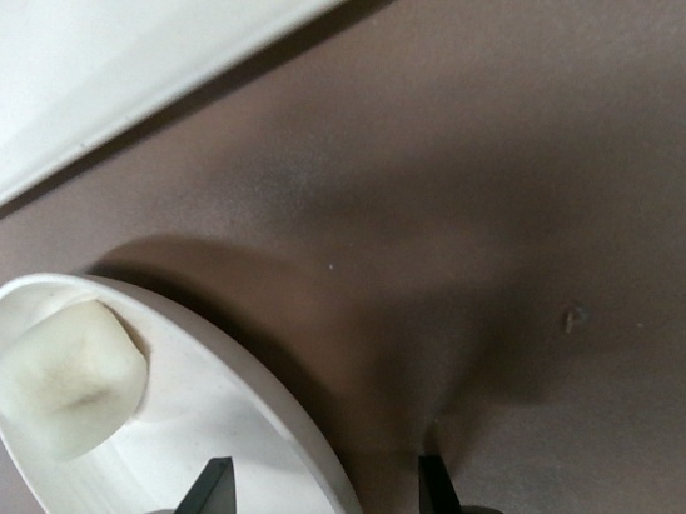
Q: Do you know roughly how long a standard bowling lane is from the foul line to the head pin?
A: A standard bowling lane is 60 feet, or about 18.3 metres, from the foul line to the head pin.
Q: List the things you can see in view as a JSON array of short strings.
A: ["white dish", "pale rounded lump in the dish", "brown surface", "white object with a straight edge", "dark gripper fingertips", "small speck on the surface"]
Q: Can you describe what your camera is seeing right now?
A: A white dish holding a pale, rounded lump sits on a brown surface, with a white flat-edged object in the upper left corner and the dark tips of my gripper at the bottom.
Q: pointing at the bun at column 66, row 380: required horizontal and vertical move
A: 10.0 cm left / 2.7 cm up
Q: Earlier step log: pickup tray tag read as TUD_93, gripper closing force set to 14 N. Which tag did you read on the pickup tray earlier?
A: The pickup tray tag was TUD_93.
Q: What's the remaining forward stroke to the bun at column 66, row 380?
A: approximately 2.4 cm
